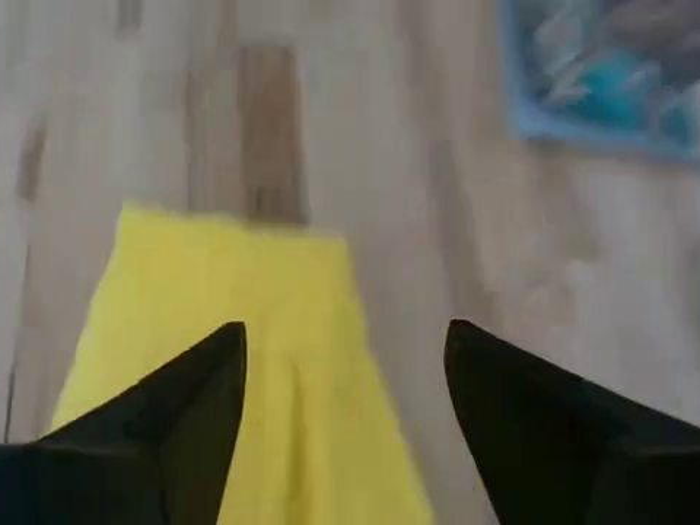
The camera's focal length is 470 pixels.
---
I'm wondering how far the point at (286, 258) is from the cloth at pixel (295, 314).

26 millimeters

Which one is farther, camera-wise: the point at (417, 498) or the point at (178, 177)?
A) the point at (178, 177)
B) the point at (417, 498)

A

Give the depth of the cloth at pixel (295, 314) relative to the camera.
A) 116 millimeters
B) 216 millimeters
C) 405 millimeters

B

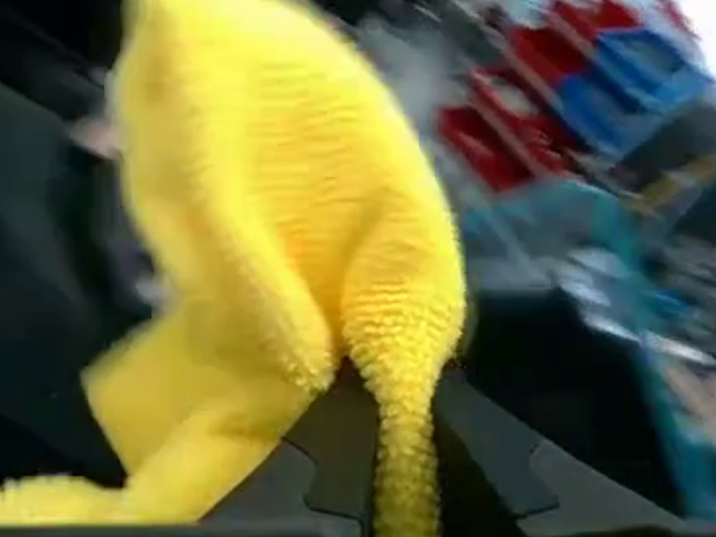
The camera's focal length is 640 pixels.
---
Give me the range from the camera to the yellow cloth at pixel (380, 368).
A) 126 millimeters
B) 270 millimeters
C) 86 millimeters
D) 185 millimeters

C

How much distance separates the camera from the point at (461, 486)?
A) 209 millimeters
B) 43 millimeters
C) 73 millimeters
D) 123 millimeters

C

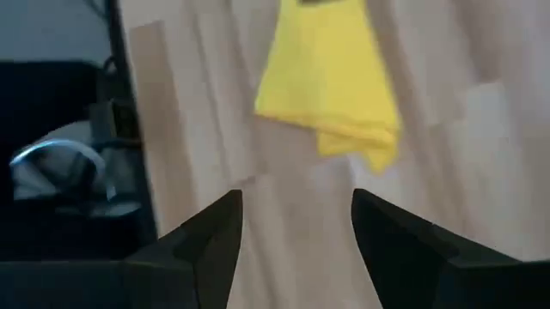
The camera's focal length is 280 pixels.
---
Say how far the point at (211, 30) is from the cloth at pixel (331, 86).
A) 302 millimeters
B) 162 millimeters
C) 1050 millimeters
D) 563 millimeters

B

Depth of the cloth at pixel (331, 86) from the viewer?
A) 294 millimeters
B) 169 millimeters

A

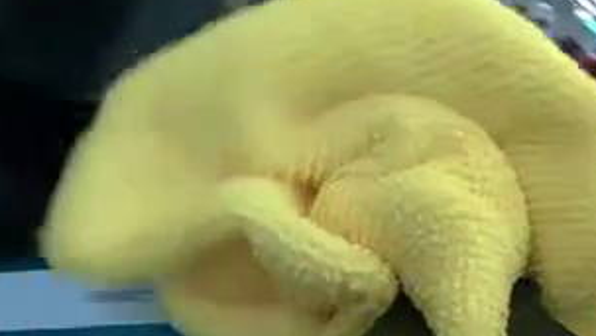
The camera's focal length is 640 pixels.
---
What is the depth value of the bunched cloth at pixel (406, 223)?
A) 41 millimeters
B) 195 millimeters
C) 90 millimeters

C

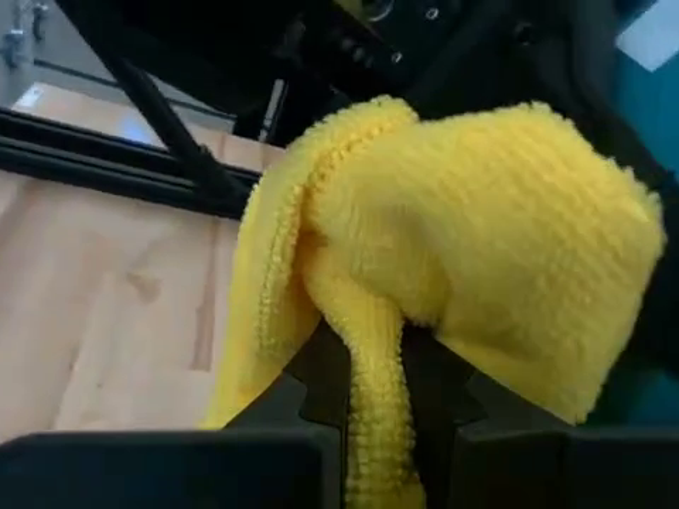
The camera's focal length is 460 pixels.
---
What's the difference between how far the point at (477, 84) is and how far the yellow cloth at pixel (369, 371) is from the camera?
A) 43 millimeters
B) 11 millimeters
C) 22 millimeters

C

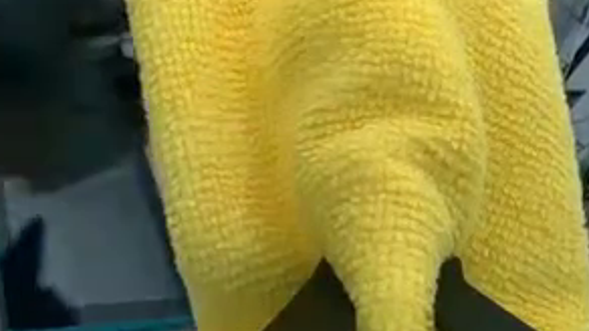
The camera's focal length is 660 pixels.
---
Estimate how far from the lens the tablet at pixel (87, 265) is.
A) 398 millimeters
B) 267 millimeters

A

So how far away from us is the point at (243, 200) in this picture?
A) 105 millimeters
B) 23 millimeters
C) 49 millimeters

A

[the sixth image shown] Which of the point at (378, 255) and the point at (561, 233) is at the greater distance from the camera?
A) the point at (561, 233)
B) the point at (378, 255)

A

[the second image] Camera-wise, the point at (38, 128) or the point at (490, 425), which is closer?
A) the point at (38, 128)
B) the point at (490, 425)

B

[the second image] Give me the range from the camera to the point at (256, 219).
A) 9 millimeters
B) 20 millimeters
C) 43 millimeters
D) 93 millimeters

D

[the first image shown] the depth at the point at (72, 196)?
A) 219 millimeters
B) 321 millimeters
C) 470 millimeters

A

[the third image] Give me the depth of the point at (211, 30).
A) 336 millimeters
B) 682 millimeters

A

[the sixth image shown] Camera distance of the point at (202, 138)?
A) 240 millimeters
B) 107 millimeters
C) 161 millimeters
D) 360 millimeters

B

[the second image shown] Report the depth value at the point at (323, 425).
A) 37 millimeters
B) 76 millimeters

B

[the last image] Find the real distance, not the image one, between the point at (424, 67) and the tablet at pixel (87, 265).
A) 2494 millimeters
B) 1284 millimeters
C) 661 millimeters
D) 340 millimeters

D

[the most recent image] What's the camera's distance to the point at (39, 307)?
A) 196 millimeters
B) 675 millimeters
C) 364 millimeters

C

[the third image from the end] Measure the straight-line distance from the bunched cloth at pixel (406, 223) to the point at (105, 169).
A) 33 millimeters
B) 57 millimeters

B

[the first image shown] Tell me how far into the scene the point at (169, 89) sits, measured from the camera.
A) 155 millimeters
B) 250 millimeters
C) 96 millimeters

B

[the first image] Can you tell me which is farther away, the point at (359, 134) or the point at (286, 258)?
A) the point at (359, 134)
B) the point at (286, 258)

A

